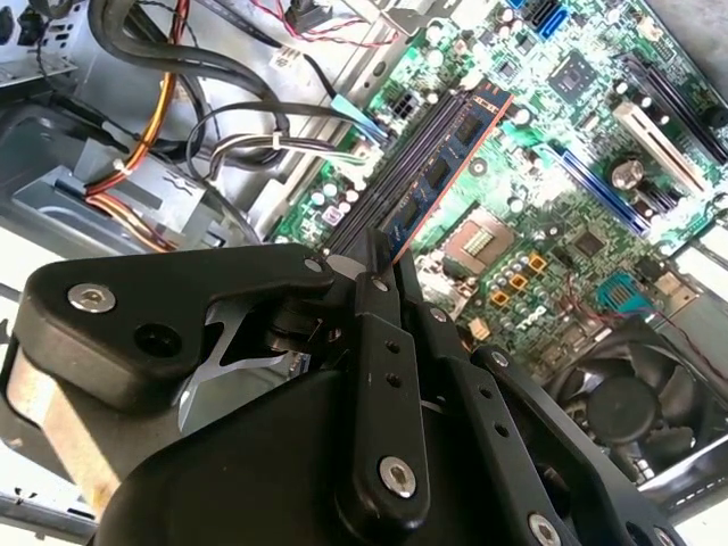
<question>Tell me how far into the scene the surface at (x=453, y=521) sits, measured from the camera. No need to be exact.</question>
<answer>approx. 3 in</answer>
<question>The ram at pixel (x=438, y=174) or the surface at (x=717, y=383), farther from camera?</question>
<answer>the surface at (x=717, y=383)</answer>
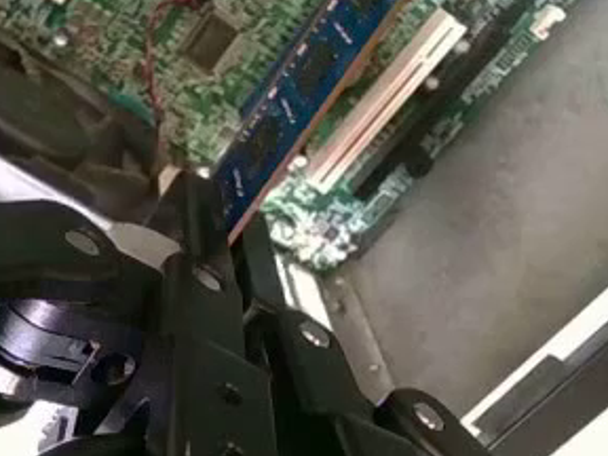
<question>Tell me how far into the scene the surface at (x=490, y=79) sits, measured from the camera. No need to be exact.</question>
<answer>approx. 14 in</answer>
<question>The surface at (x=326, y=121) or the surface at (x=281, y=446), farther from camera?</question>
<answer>the surface at (x=326, y=121)</answer>
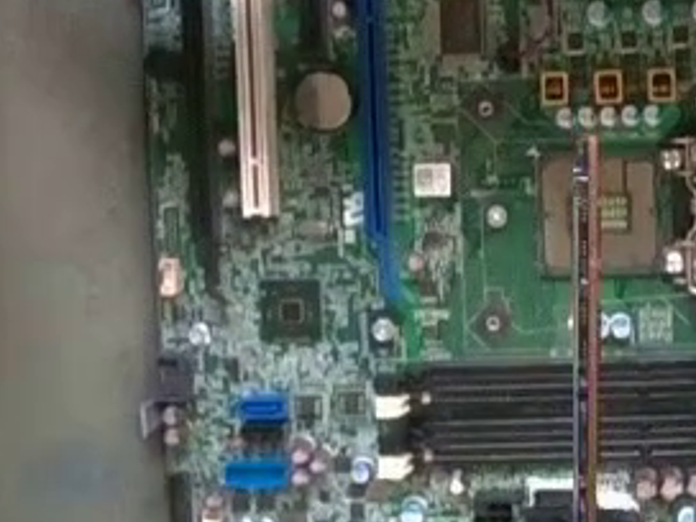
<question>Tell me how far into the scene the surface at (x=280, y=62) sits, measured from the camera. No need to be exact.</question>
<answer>approx. 14 in</answer>
